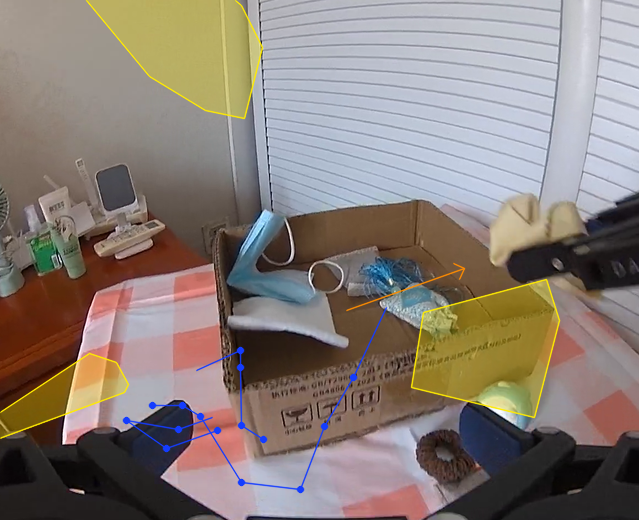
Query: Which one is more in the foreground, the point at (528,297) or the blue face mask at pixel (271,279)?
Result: The point at (528,297)
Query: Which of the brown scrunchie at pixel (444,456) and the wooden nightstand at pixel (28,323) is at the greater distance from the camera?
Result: The wooden nightstand
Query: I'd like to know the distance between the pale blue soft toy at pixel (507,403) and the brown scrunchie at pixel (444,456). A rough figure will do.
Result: About 57 millimetres
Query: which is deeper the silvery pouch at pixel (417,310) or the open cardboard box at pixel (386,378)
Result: The silvery pouch
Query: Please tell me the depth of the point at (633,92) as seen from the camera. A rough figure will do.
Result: About 330 millimetres
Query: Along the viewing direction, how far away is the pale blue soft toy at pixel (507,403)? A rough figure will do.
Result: About 251 millimetres
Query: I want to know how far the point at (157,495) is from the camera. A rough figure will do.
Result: About 62 millimetres
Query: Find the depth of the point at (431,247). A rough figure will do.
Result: About 480 millimetres
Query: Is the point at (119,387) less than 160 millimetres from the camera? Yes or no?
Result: No
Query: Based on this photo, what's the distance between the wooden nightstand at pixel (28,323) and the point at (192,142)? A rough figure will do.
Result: About 593 millimetres
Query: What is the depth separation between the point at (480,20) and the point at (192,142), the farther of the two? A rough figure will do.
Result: About 469 millimetres
